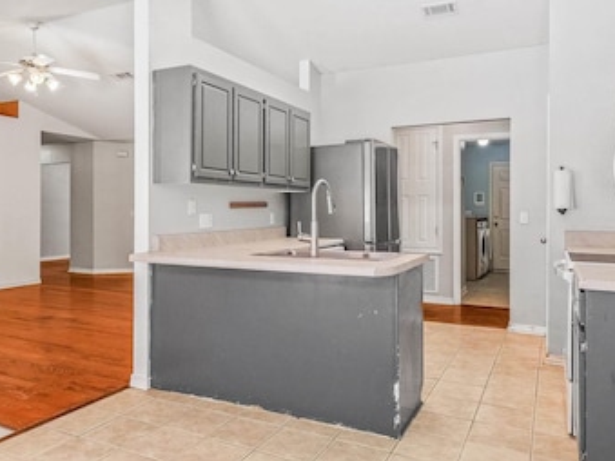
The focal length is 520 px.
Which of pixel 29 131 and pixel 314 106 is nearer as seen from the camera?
pixel 314 106

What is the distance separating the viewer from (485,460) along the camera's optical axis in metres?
2.55

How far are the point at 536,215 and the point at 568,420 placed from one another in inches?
113

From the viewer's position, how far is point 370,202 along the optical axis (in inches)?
202

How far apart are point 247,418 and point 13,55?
5483 mm

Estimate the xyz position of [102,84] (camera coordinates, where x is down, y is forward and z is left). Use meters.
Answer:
(-1.97, 6.82, 2.78)

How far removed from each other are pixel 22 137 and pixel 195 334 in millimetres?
6182

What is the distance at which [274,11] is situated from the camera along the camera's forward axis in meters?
4.68

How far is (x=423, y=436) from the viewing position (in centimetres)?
278

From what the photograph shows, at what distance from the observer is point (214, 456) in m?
2.50

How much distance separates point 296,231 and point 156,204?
2.08 m

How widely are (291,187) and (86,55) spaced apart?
3196 mm

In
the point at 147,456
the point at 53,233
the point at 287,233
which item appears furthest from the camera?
the point at 53,233

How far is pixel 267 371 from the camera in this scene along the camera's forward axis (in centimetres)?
302

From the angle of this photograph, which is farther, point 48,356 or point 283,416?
point 48,356

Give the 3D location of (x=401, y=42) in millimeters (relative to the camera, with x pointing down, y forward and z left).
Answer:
(-1915, 5351, -939)

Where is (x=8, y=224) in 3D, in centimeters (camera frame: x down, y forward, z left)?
(-10, 755, 451)

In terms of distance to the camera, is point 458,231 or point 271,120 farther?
point 458,231

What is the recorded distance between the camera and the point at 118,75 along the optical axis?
6284mm

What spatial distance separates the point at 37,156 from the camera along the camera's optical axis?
796 centimetres

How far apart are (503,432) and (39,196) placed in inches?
297

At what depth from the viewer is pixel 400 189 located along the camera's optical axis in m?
6.34

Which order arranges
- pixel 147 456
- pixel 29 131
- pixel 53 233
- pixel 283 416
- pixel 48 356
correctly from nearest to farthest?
pixel 147 456 < pixel 283 416 < pixel 48 356 < pixel 29 131 < pixel 53 233
